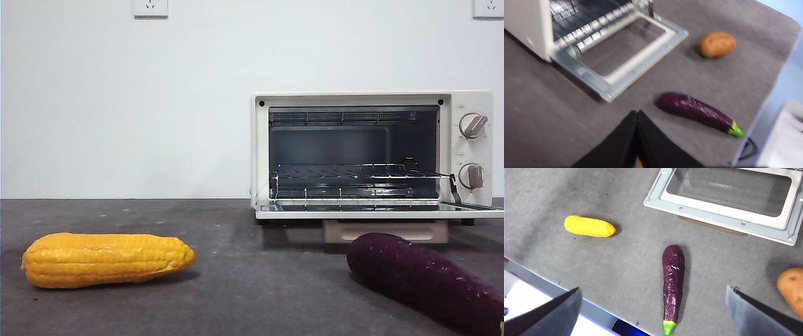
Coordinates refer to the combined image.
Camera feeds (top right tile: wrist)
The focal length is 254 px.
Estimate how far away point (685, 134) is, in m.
0.482
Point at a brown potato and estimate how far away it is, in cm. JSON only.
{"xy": [718, 44], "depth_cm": 60.6}
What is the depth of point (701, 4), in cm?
80.7
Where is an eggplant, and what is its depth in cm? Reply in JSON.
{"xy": [699, 110], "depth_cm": 48.4}
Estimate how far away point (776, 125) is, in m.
0.528
